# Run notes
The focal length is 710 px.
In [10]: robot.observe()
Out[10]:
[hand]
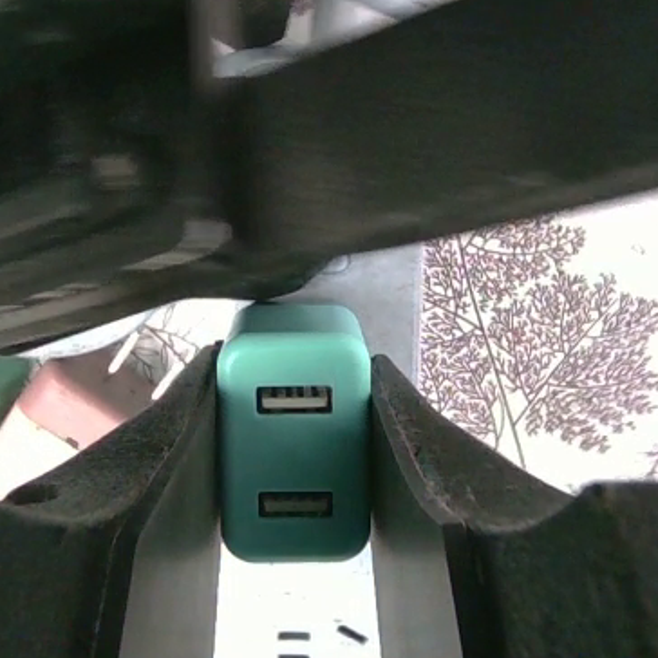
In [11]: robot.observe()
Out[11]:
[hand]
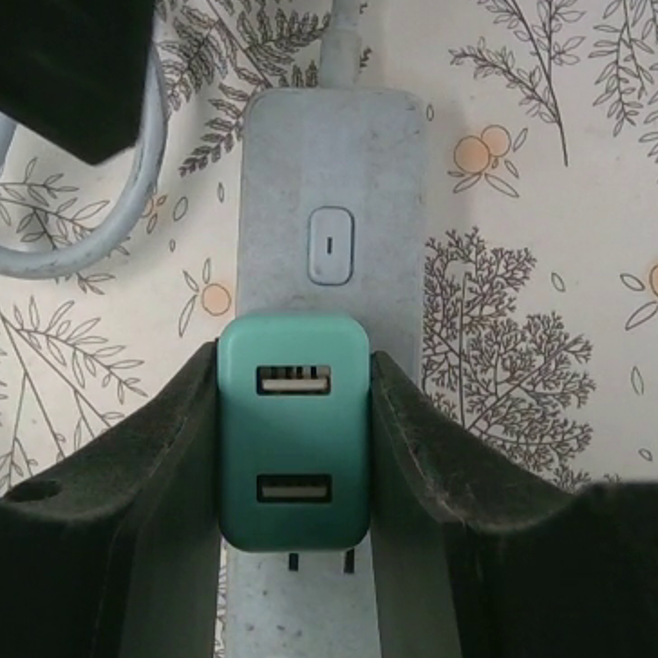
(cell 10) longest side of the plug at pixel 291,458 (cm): 4.5
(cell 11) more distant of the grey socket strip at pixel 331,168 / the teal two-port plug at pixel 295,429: grey socket strip
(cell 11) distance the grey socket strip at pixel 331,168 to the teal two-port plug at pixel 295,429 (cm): 7.1
